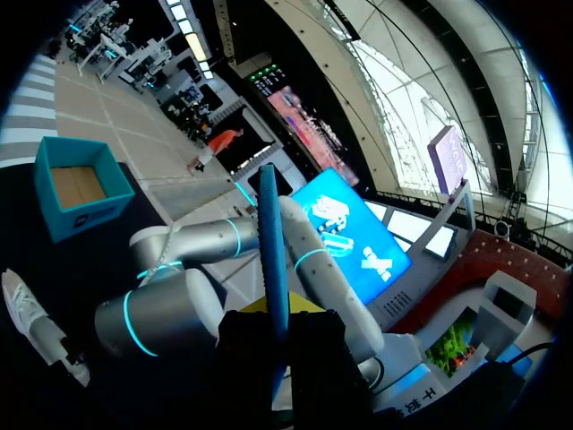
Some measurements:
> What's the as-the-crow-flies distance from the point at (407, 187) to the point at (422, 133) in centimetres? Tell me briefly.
Estimated: 179 cm.
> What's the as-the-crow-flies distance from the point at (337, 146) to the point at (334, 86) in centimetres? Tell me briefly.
Estimated: 234 cm.
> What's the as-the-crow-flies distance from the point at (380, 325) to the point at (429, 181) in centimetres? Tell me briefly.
Estimated: 425 cm.
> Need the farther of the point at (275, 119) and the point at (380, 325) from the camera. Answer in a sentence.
The point at (275, 119) is the more distant one.
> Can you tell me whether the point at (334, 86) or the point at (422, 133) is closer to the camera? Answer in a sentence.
It's the point at (422, 133).
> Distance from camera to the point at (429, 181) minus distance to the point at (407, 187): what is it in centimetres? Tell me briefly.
Approximately -83 cm.
